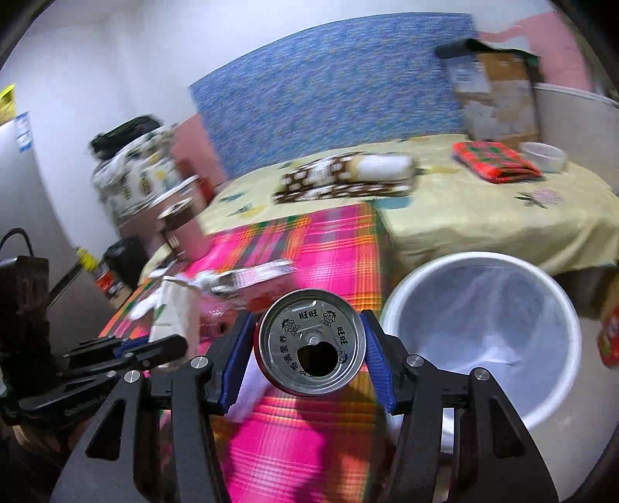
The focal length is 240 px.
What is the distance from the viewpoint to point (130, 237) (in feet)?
3.692

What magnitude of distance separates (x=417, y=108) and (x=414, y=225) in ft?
3.371

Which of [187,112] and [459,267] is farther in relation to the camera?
[187,112]

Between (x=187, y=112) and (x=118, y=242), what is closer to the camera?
(x=118, y=242)

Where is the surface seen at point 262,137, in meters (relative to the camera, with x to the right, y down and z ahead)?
(-0.261, -0.776, 1.396)

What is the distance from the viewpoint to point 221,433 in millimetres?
179

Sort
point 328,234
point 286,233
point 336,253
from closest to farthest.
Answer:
point 336,253
point 328,234
point 286,233

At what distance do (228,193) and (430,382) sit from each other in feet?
4.611

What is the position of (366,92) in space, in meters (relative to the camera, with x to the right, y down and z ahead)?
(0.363, -0.932, 1.082)

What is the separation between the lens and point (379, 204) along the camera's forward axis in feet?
2.101

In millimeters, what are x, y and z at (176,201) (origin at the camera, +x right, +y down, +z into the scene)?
(-682, -307, 1148)

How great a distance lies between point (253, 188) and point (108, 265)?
0.971 m

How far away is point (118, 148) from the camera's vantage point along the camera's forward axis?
36.23 inches

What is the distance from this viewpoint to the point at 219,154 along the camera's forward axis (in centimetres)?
152.6

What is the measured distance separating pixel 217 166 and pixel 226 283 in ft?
4.915

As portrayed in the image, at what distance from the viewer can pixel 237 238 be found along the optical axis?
55.1 centimetres

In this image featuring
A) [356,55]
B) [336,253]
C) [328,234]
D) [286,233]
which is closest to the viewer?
[336,253]

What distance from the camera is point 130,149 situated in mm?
898

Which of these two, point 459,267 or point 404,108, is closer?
point 459,267

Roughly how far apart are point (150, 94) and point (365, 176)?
1.784 meters

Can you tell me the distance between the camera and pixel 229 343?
3.57 inches

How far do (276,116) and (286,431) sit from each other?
1.529m

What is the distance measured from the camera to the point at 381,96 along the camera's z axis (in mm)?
1072
